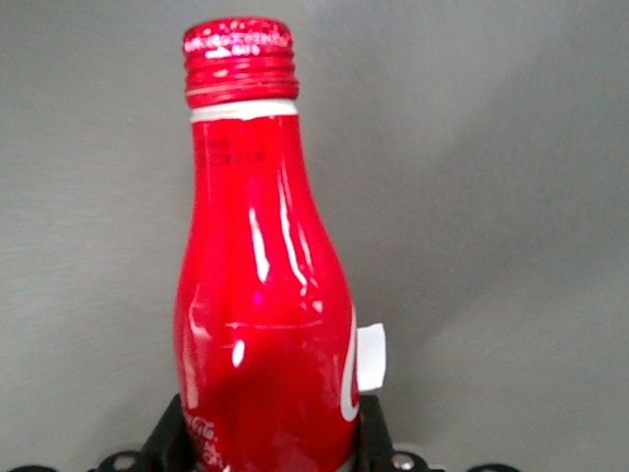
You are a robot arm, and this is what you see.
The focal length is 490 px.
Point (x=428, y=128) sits 19.4cm from the camera.
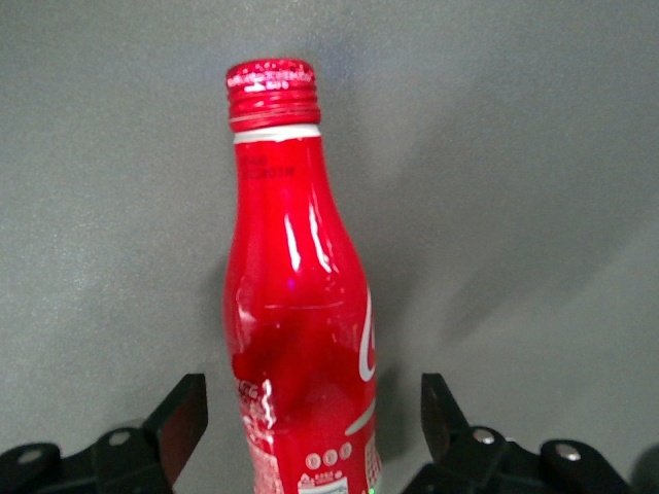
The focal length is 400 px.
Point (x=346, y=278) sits 11.8cm from the camera.
